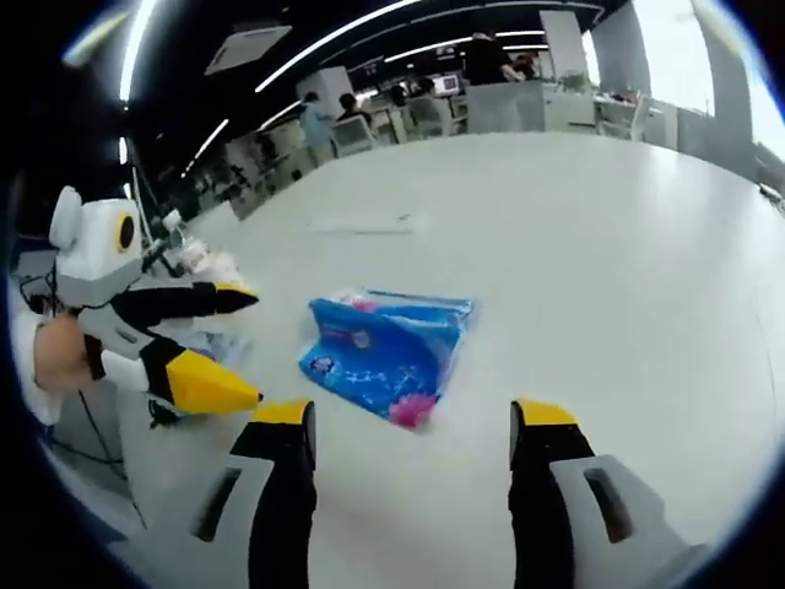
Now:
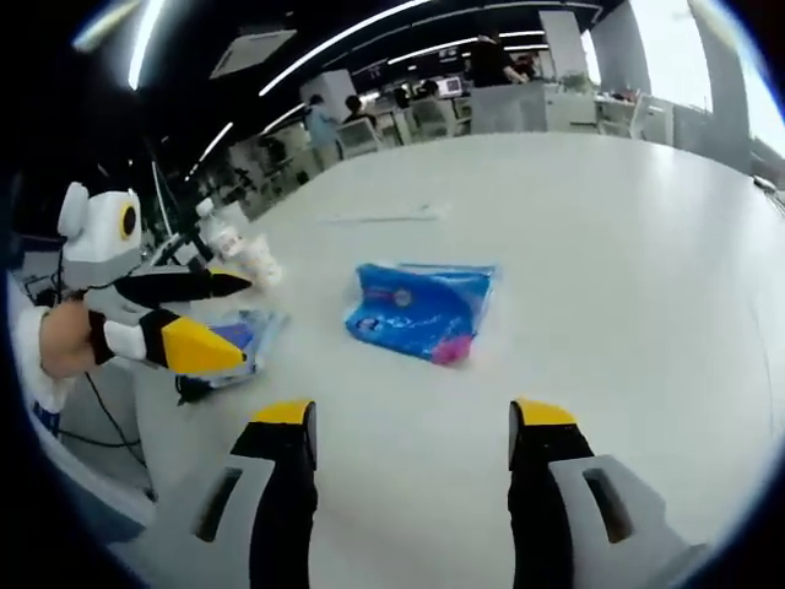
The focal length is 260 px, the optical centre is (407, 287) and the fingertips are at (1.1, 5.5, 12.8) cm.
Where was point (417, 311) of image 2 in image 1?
[376, 354]
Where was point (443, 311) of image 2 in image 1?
[405, 358]
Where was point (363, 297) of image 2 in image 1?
[320, 334]
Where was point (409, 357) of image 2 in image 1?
[364, 411]
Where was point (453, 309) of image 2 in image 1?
[416, 358]
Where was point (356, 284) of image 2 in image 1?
[311, 319]
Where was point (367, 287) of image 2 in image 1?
[321, 324]
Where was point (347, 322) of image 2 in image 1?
[301, 362]
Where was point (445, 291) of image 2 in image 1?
[407, 336]
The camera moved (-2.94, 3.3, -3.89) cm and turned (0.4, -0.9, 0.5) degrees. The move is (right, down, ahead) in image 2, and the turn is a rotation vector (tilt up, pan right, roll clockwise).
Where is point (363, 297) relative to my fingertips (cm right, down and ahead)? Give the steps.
In image 1: (320, 334)
Lens distortion: too large to triangulate
Depth by eye ~ 25.7 cm
Right of the camera = (x - centre x) * depth / focal length = (363 - 407) * 25.7 / 260 = -4.3 cm
Down from the camera = (y - centre y) * depth / focal length = (297 - 287) * 25.7 / 260 = 1.0 cm
From the fingertips = (right, down, depth) - fingertips = (-4.3, 1.0, 25.7) - (1.1, 5.5, 12.8) = (-5.4, -4.5, 12.9) cm
Between the fingers? no
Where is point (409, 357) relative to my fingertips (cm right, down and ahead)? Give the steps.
In image 1: (364, 411)
Lens distortion: too large to triangulate
Depth by eye ~ 21.0 cm
Right of the camera ~ 0.2 cm
Down from the camera ~ 5.8 cm
From the fingertips = (right, down, depth) - fingertips = (0.2, 5.8, 21.0) - (1.1, 5.5, 12.8) = (-0.9, 0.3, 8.2) cm
Between the fingers? no
